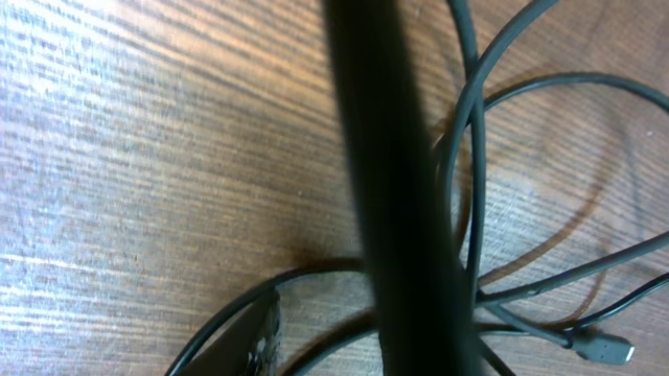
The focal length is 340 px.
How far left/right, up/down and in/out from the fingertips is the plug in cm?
right 12.0 cm; down 5.8 cm; forward 3.3 cm
